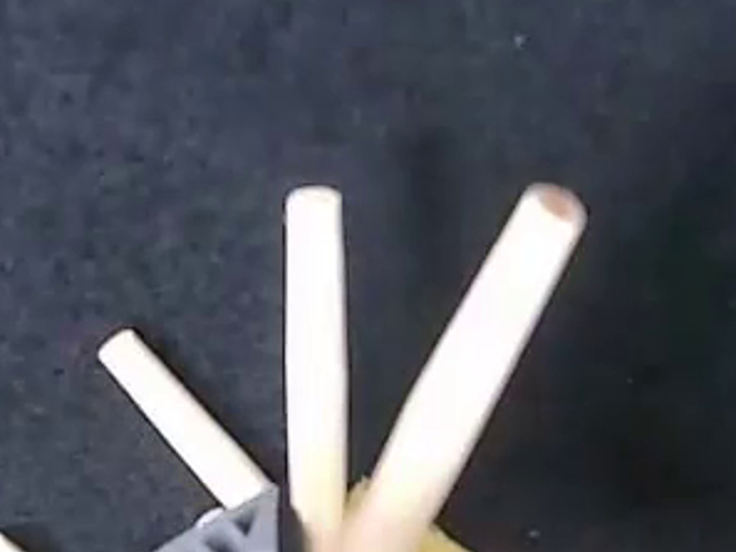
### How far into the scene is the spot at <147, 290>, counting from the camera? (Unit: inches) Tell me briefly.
The depth of the spot at <147, 290> is 4.8 inches.

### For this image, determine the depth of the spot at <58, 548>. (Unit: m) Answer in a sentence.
The camera sees the spot at <58, 548> at a depth of 0.140 meters.

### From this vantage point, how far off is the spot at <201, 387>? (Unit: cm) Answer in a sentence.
The distance from the camera to the spot at <201, 387> is 12.7 centimeters.

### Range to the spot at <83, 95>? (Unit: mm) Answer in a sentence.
In this image, the depth of the spot at <83, 95> is roughly 113 millimeters.

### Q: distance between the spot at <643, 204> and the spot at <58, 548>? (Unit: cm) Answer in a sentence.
The direct distance between the spot at <643, 204> and the spot at <58, 548> works out to 8.2 centimeters.

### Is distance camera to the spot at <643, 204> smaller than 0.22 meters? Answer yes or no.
yes

